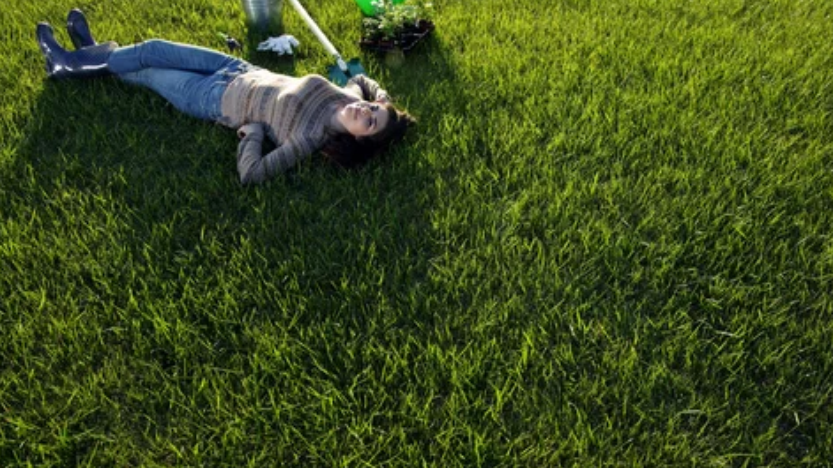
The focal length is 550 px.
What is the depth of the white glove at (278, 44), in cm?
335.2
